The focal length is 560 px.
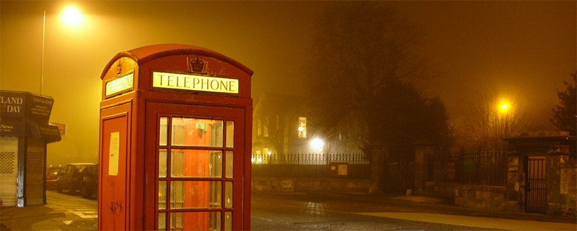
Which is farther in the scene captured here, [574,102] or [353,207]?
[574,102]

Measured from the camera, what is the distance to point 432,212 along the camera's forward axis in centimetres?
1769

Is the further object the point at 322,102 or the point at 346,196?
the point at 322,102

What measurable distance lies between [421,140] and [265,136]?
3379 cm

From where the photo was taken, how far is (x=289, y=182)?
29906 millimetres

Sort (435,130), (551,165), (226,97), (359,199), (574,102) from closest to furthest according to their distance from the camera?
(226,97) → (551,165) → (359,199) → (574,102) → (435,130)

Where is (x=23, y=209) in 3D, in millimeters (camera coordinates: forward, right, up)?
(17547, -8280, -2945)

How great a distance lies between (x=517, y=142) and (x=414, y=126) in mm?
15535

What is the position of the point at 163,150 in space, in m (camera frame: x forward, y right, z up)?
(5.19, -1.16, -0.32)

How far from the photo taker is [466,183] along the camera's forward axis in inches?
816

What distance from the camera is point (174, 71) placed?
17.3 ft

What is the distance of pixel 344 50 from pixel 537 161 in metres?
14.5

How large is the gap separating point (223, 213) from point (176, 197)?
0.50m

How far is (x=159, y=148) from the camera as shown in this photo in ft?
16.7

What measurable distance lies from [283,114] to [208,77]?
54232mm

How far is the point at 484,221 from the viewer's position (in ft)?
47.5

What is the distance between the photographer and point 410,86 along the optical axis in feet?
105

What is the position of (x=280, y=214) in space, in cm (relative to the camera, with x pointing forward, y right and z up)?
(1628, -22, -288)

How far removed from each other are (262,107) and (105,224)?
179ft

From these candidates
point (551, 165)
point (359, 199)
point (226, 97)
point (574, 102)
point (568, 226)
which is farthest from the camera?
point (574, 102)

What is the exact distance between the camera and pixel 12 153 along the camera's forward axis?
59.4 feet

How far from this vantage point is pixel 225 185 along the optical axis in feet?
18.0

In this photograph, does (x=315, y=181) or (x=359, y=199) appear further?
(x=315, y=181)
